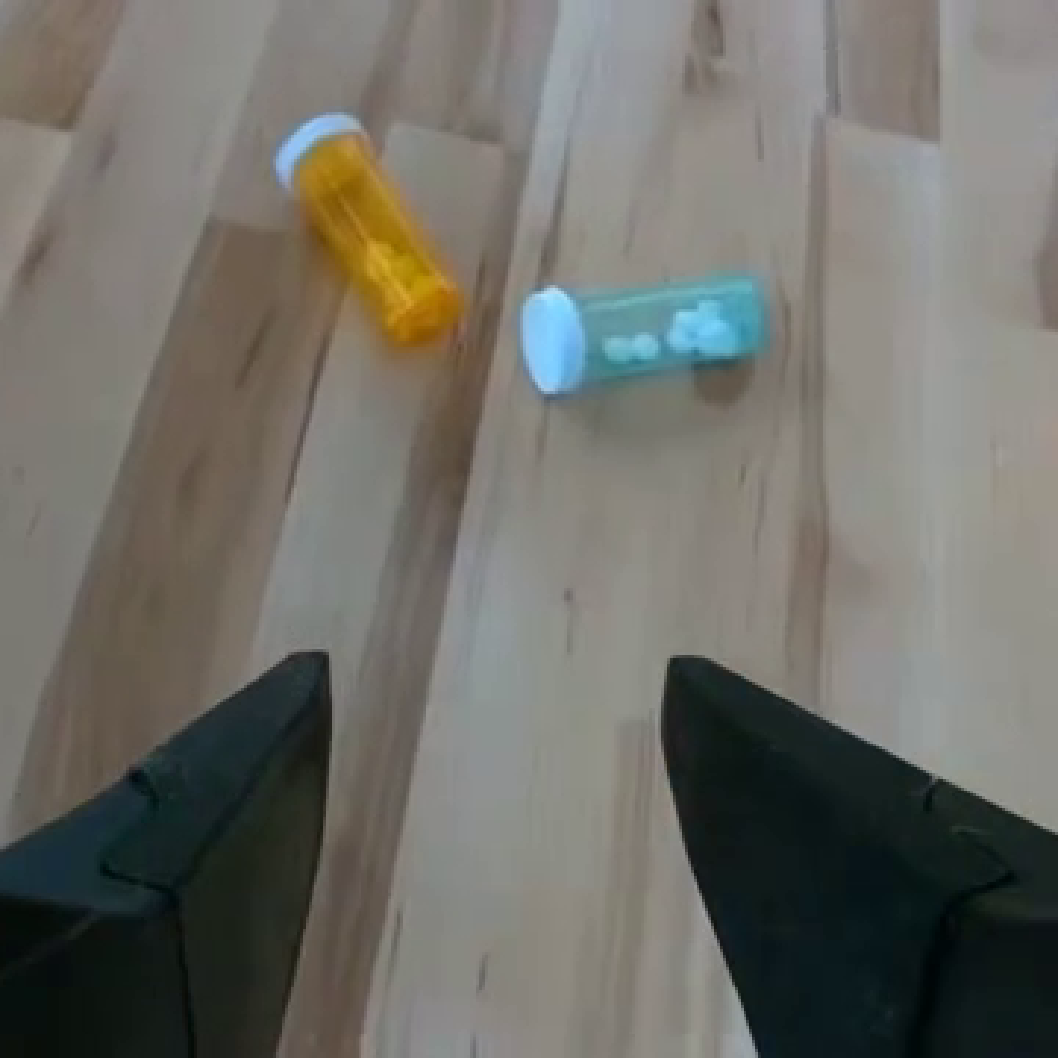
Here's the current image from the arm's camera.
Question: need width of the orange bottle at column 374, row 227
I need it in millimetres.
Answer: 26 mm

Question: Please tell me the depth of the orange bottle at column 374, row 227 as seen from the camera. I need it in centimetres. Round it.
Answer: 26 cm

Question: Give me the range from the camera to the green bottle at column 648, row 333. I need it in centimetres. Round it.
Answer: 26 cm

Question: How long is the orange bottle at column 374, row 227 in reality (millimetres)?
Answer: 68 mm

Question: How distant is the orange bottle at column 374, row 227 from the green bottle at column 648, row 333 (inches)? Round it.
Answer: 3 in

